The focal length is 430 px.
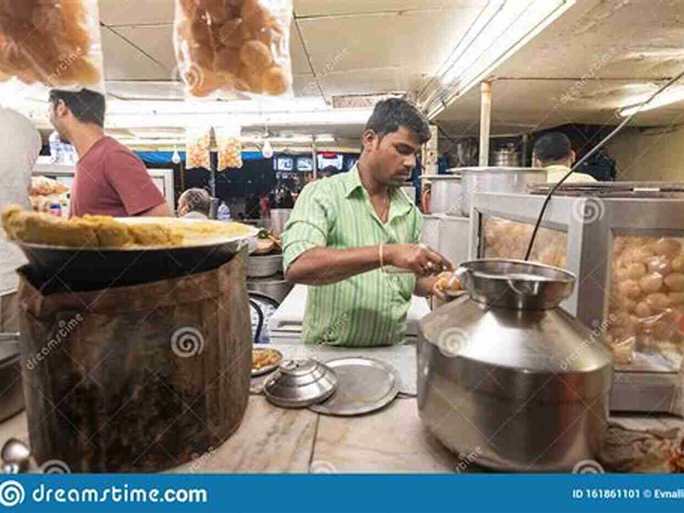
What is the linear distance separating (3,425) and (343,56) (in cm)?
278

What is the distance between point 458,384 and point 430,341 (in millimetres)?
78

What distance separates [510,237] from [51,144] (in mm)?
2126

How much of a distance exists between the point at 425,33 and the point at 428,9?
333 mm

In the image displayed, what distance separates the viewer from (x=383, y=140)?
1.33m

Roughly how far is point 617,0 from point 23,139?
2251 millimetres

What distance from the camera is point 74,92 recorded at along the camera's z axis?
1058 millimetres

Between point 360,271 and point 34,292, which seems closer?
point 34,292

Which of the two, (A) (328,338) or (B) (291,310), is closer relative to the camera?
(A) (328,338)

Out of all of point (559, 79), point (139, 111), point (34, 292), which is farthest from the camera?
point (139, 111)

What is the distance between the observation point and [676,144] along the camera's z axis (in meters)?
5.22

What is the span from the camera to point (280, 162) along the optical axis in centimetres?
990

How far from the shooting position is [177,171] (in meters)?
5.41

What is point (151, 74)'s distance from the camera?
11.0 ft

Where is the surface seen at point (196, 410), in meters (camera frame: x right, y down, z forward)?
(-0.23, 0.24, 0.68)

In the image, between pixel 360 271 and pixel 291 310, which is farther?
pixel 291 310

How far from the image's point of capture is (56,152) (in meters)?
2.14

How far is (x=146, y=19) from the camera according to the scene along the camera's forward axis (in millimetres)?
2300

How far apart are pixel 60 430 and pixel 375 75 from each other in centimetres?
331

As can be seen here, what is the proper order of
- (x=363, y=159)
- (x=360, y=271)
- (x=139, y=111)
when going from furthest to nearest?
1. (x=139, y=111)
2. (x=363, y=159)
3. (x=360, y=271)

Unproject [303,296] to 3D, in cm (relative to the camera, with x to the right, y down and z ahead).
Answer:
(-19, 20, 213)

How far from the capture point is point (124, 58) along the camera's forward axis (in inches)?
117

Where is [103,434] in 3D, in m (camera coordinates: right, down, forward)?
(-0.35, 0.26, 0.63)
